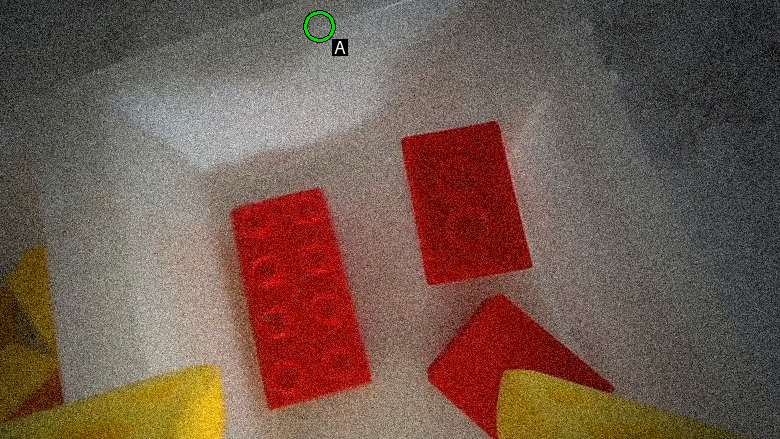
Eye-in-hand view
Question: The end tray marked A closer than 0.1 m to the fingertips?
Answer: Yes.

